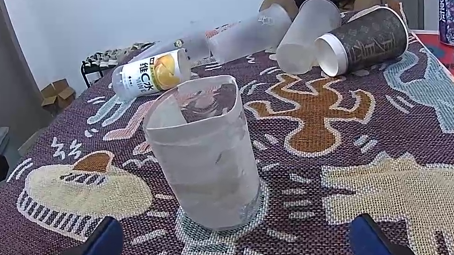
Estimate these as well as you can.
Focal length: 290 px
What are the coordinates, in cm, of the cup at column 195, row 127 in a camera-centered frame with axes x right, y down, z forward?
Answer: (-2.3, -0.4, 16.3)
